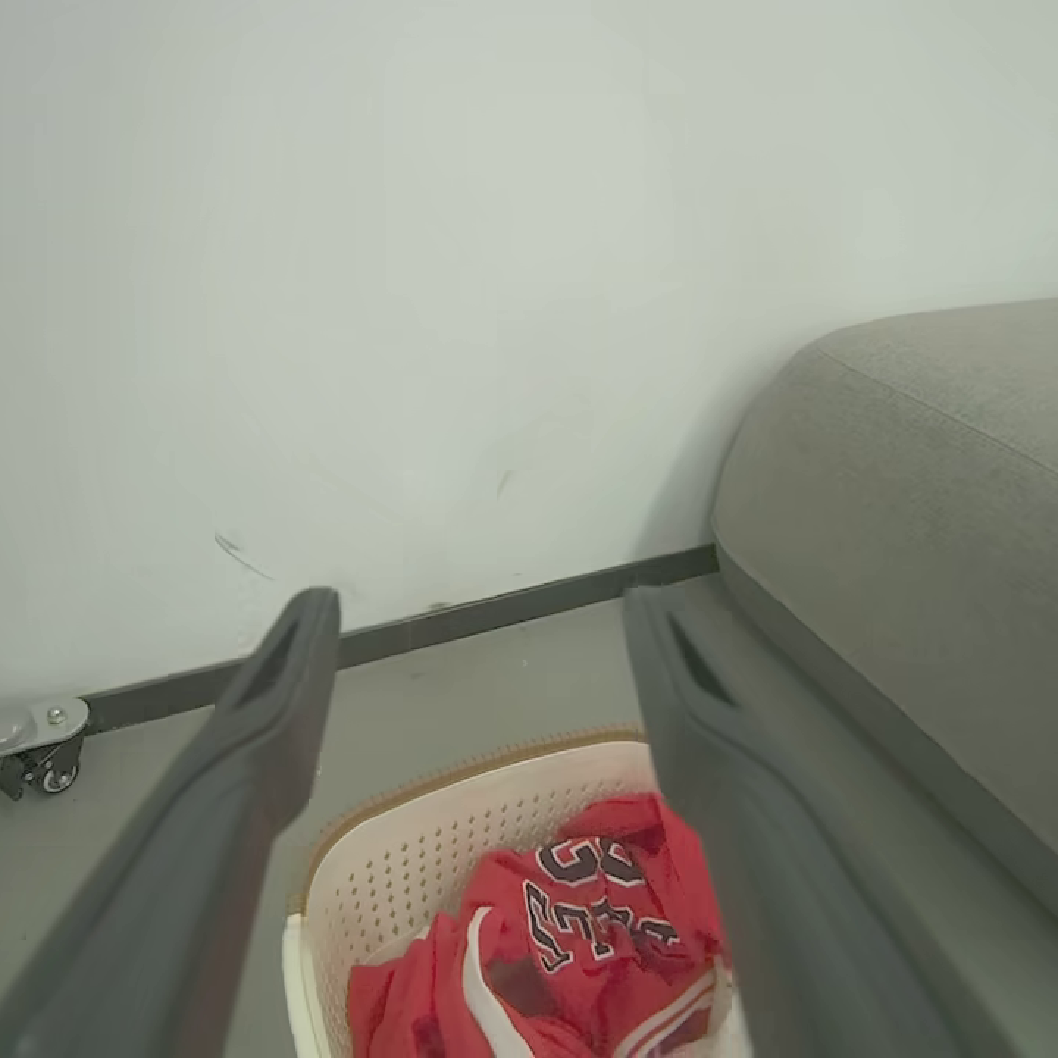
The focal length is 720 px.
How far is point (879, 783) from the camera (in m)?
0.642
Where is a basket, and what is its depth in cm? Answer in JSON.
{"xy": [440, 838], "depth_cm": 47.2}
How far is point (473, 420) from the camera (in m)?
0.630
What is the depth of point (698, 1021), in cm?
40.8
